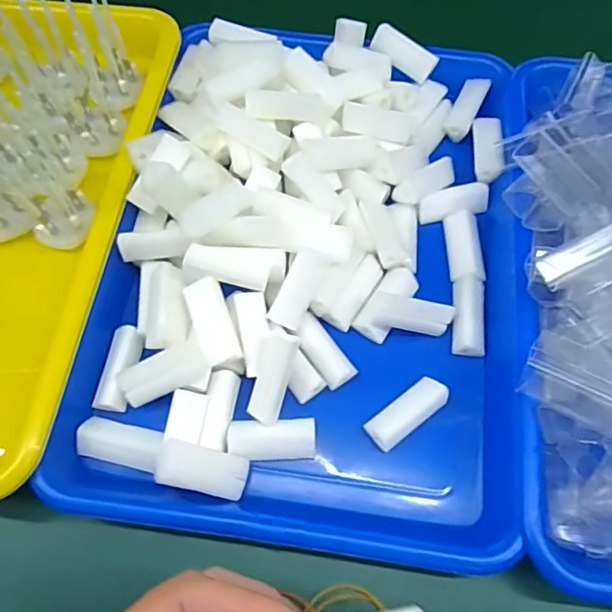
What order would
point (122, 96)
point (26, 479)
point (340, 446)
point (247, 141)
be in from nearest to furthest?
point (26, 479)
point (340, 446)
point (247, 141)
point (122, 96)

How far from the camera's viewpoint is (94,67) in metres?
0.355

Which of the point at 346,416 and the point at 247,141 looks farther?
the point at 247,141

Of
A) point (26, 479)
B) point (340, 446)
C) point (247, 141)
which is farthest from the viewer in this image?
point (247, 141)

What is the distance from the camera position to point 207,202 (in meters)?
0.305

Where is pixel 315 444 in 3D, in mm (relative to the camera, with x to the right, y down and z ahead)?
(5, 74, 290)

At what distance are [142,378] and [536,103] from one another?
12.55 inches

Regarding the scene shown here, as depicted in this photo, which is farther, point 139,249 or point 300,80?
point 300,80

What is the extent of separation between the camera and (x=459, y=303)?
318 mm

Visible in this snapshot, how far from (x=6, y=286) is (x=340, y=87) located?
10.31 inches

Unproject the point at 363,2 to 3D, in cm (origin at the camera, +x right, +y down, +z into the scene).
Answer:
(19.0, -99.9, 179.5)

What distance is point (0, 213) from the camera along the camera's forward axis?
326mm

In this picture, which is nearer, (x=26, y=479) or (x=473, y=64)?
(x=26, y=479)

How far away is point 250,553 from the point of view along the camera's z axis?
35.2 centimetres

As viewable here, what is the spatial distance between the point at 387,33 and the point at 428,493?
0.981ft

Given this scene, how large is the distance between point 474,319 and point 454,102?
0.542 ft

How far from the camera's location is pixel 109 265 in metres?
0.309

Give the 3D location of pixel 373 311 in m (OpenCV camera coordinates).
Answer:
(0.039, 0.003, 0.319)

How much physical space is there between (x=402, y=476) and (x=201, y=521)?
10.6 centimetres

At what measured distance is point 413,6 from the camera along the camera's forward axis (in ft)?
6.072

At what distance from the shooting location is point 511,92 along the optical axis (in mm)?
371

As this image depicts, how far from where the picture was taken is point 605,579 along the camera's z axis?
0.796ft

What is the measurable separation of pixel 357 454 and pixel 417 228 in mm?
149
